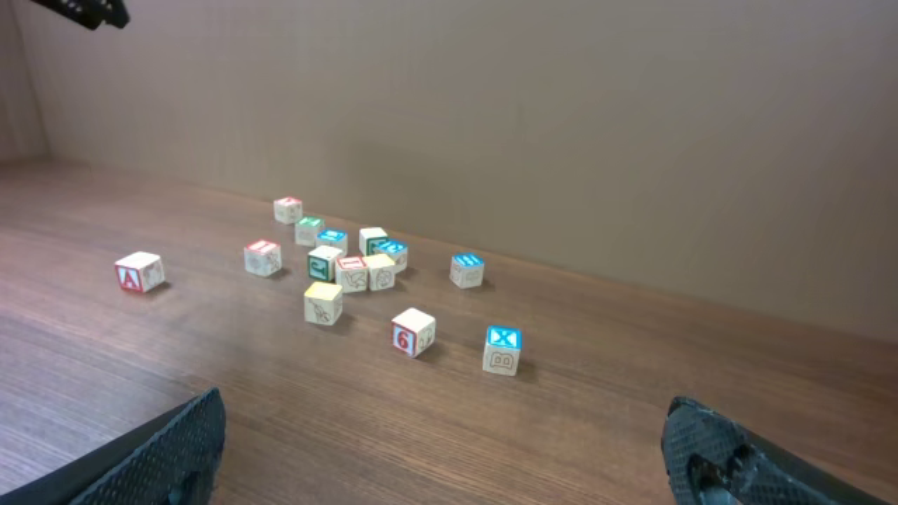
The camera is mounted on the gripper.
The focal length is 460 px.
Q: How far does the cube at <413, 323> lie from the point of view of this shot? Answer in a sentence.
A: It's 0.413 metres away.
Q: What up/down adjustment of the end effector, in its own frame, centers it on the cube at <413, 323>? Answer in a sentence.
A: Go 0.160 metres down.
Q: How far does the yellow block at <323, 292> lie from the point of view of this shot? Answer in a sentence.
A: It's 0.447 metres away.
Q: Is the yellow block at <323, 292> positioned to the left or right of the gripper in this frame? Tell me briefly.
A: From what I can see, left.
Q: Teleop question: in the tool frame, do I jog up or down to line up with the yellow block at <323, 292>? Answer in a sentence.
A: It's down.
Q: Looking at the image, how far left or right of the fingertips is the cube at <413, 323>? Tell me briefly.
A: Close to 0.030 metres to the left.
